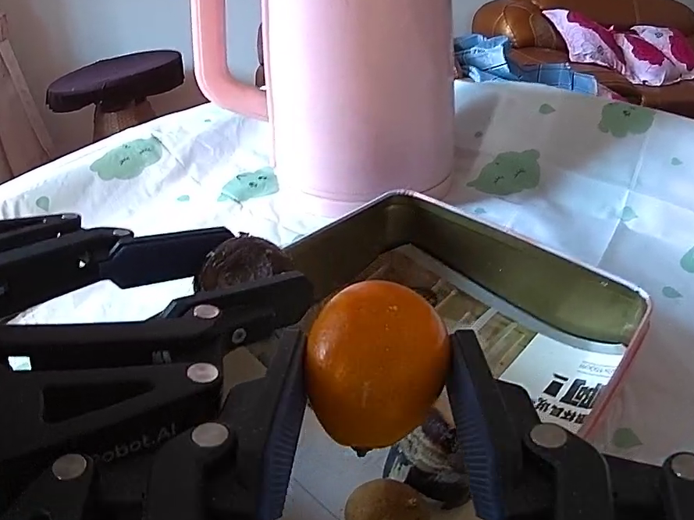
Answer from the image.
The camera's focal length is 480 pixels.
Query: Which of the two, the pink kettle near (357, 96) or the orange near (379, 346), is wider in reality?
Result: the pink kettle
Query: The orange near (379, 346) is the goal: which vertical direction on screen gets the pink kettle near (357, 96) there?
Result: down
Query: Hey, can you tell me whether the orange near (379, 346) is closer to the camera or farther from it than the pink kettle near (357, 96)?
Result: closer
